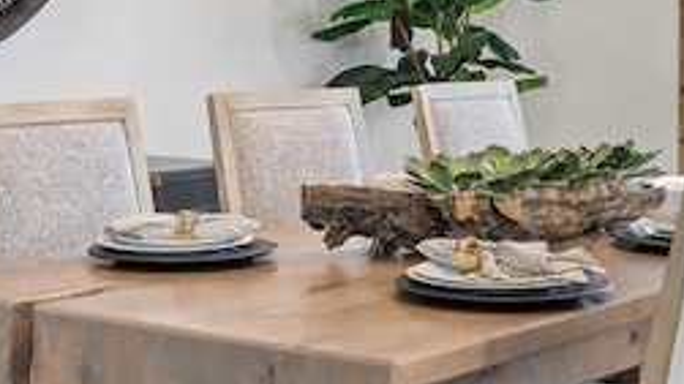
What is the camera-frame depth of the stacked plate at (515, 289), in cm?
222.1
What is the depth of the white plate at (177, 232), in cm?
263.7
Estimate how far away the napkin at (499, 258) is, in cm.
230.5
